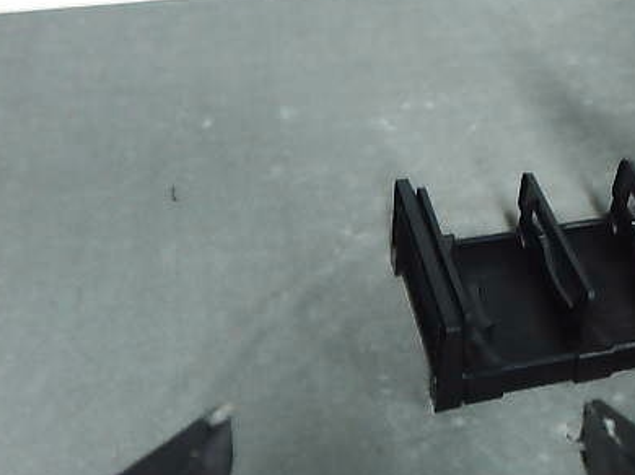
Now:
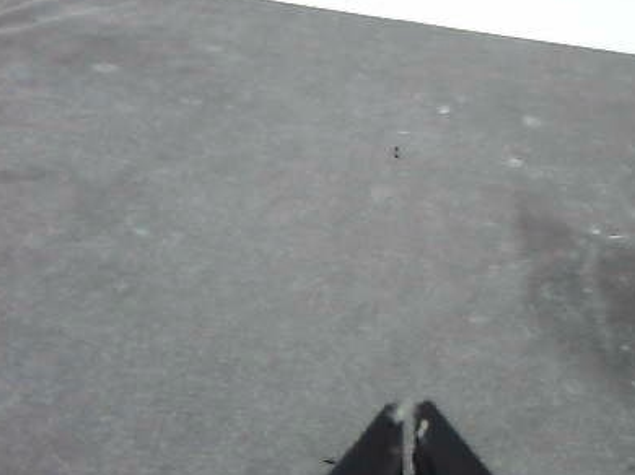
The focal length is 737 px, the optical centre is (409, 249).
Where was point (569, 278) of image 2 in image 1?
[329, 293]
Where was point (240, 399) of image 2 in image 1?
out of view
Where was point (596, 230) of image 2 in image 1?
[348, 231]
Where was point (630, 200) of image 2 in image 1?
[374, 187]
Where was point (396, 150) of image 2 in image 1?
[173, 191]
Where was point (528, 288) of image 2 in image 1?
[299, 313]
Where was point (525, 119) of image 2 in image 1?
[280, 111]
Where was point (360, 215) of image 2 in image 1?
[156, 281]
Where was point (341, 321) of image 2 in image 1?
[162, 397]
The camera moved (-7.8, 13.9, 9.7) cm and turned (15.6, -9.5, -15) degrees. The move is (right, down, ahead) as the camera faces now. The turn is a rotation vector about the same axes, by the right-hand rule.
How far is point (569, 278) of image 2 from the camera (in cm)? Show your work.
In image 1: (329, 293)
Lens distortion: small
With the camera's turn undone = (329, 293) rotated by (-15.6, 9.5, 15) degrees = (414, 493)
Parallax in y = 493 - 278 = 215 px
Pixels from centre = 493 - 249 = 244 px
Depth = (focal length * move down - pixels from centre * move ahead) / parallax = (737 * 13.9 - 244 * 9.7) / 215 = (10244.3 - 2366.8) / 215 = 7877.5 / 215 = 36.6 cm
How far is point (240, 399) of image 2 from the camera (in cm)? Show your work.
In image 1: out of view, so can't triangulate
Depth by eye: about 27.6 cm
